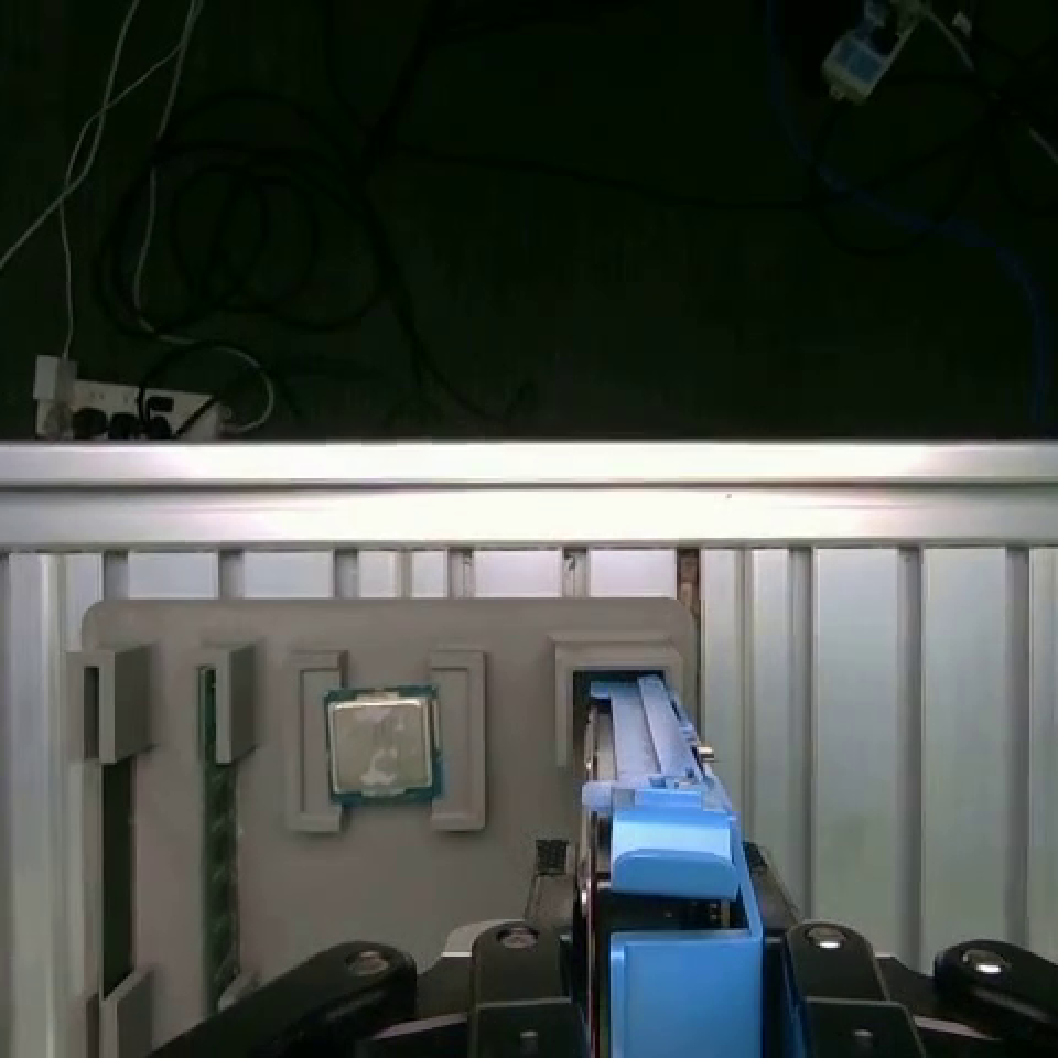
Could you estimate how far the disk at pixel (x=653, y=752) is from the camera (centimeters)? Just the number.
17.5
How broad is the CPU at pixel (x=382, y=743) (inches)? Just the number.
1.4
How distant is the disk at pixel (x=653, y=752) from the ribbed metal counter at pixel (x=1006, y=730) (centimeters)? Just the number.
19.3
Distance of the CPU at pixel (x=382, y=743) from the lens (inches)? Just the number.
11.1
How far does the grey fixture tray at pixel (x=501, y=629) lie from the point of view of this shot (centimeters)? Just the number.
29.4
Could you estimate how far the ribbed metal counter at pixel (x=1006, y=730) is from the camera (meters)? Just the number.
0.312
